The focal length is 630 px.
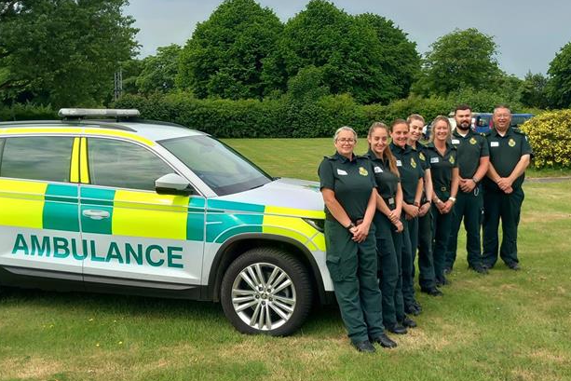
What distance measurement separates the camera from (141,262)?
16.7 feet

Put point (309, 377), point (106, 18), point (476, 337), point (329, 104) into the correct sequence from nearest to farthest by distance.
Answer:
point (309, 377), point (476, 337), point (106, 18), point (329, 104)

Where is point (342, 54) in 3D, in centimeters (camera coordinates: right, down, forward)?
(438, -1049, 4901)

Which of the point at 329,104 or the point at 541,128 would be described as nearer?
the point at 541,128

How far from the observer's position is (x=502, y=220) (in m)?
7.04

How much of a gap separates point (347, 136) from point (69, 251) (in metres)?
2.53

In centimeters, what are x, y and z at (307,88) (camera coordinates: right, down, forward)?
(147, -676, 4181)

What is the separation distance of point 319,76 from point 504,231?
3742 centimetres

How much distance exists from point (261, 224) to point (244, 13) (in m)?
46.9

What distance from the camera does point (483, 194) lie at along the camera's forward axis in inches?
281

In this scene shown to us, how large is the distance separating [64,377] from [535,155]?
15.6m

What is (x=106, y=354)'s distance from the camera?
4607 millimetres

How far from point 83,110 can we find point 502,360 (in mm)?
4241

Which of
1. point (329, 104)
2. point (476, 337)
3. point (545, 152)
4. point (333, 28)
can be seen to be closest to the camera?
point (476, 337)

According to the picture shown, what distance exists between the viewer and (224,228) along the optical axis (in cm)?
488

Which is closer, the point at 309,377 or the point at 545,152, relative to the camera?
the point at 309,377

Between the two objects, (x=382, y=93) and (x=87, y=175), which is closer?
(x=87, y=175)

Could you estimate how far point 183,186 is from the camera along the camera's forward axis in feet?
16.1

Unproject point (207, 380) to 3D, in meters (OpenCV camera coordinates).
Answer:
(-0.52, 1.26, 4.14)

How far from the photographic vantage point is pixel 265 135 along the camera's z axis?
3794 cm

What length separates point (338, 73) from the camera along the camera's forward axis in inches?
1902

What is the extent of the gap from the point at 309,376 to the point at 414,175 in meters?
2.05

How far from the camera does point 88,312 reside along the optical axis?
5572 mm
